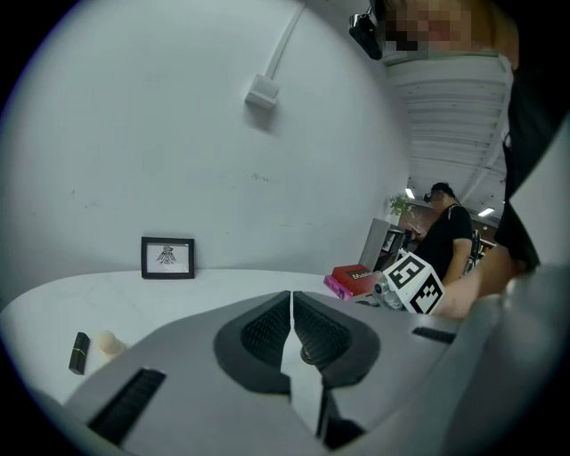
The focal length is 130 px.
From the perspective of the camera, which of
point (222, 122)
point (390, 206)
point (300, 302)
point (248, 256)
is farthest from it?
point (390, 206)

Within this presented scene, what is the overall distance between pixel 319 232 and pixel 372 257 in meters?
0.650

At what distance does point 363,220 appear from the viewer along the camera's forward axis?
2.847 feet

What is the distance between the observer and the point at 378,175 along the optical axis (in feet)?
2.719

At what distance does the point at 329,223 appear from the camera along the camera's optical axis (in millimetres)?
655

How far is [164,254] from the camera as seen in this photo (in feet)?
0.968

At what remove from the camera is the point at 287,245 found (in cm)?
54.8

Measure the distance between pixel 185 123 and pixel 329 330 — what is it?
0.478 m

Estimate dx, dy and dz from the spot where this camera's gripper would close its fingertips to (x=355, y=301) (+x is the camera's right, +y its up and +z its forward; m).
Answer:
(0.123, -0.087, 0.109)

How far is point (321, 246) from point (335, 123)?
596 mm

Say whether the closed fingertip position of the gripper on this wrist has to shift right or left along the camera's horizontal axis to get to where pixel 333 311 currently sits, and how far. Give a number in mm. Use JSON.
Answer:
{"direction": "right", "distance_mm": 22}

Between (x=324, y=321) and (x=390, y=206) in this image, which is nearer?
(x=324, y=321)

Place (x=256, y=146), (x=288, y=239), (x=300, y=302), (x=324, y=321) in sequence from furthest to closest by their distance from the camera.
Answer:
(x=288, y=239)
(x=256, y=146)
(x=300, y=302)
(x=324, y=321)

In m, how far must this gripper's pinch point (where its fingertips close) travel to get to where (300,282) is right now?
0.378

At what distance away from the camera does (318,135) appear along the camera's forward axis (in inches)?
18.67

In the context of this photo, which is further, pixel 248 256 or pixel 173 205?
pixel 248 256

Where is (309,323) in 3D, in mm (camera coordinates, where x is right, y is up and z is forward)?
(16, -69, 83)

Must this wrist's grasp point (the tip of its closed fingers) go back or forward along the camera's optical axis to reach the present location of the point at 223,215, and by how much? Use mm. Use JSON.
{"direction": "forward", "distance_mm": 272}

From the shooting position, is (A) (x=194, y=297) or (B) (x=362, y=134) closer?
(A) (x=194, y=297)

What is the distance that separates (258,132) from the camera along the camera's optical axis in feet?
1.179

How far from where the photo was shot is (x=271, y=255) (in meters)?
0.518

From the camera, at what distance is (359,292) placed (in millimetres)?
359

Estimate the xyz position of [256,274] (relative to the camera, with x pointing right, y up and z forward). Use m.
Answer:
(-0.104, -0.164, 0.444)

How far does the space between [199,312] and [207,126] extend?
0.464 metres

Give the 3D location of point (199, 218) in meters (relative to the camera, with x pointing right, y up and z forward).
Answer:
(-0.249, 0.025, 0.346)

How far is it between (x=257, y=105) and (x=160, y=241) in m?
0.491

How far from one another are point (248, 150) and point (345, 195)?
1.724 feet
